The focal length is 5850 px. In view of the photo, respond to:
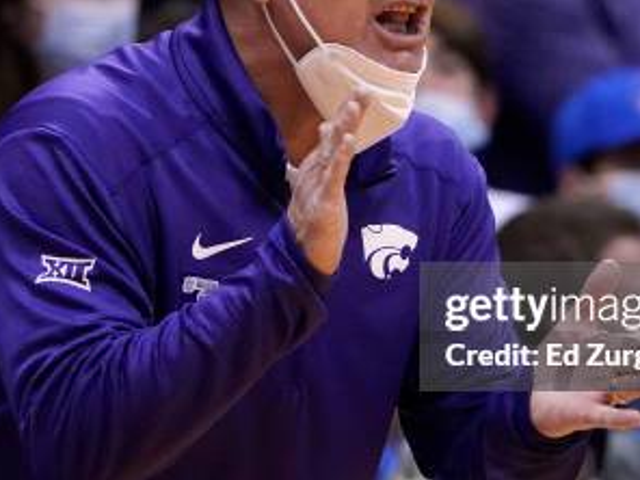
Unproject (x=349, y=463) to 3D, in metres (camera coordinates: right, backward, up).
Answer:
(0.04, -7.48, -0.29)

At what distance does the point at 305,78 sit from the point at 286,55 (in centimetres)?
14

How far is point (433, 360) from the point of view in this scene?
7.59 m

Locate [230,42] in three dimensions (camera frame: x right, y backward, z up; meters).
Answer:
(-0.12, -7.61, 0.26)

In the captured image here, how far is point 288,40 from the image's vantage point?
24.5ft

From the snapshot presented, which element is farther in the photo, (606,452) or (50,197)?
(606,452)

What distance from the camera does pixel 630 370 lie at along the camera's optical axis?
23.6ft

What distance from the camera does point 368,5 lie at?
734 cm

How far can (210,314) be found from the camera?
6603 mm

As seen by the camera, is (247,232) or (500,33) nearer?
(247,232)

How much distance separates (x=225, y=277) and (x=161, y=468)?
17.5 inches

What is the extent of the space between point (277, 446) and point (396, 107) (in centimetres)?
47

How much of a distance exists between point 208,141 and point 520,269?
1.88ft

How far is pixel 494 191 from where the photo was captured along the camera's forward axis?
1500 centimetres

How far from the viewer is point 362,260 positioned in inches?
297

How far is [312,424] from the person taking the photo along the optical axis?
7394 millimetres

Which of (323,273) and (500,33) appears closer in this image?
(323,273)

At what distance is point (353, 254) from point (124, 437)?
3.21ft

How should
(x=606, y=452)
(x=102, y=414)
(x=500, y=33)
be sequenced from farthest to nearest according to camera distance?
(x=500, y=33) > (x=606, y=452) > (x=102, y=414)

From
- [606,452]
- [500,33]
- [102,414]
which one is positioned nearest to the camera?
[102,414]

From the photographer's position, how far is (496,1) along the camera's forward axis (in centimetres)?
1551

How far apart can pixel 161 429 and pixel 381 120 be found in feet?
2.27

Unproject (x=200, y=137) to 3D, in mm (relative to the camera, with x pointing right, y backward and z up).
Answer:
(-152, -7420, 130)
